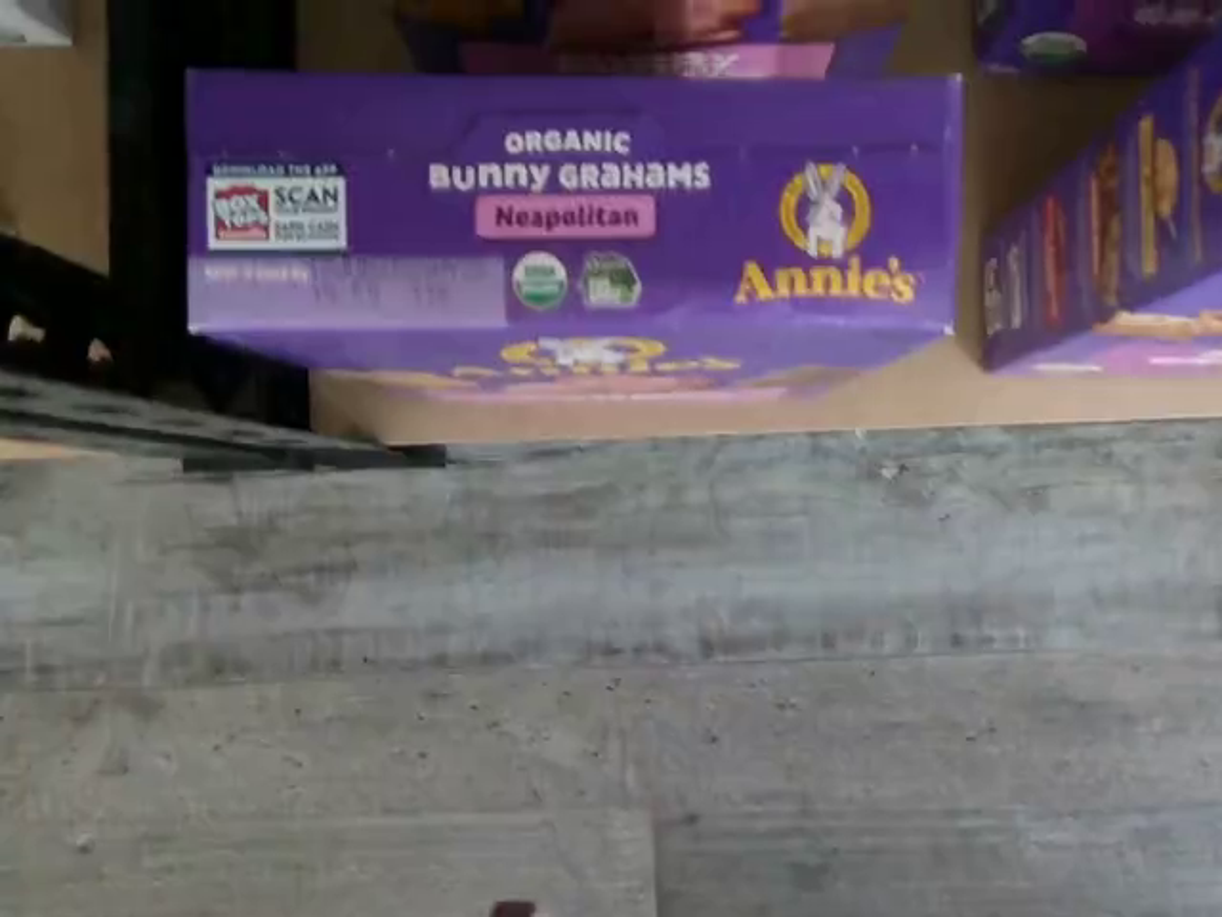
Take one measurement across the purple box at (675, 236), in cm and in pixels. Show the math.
True span ≈ 13.5 cm
Endpoints: (190, 233), (958, 239)
Span in the image = √((958 − 190)² + (239 − 233)²) = 768 px
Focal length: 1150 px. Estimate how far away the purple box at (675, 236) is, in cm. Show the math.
Depth = focal length × true span ÷ span in the image = 1150 × 13.5 ÷ 768 = 20.2 cm
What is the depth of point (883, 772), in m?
0.46
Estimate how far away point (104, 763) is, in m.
0.48
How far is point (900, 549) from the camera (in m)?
0.47
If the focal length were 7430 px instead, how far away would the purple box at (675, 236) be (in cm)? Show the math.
Depth = focal length × true span ÷ span in the image = 7430 × 13.5 ÷ 768 = 130.6 cm
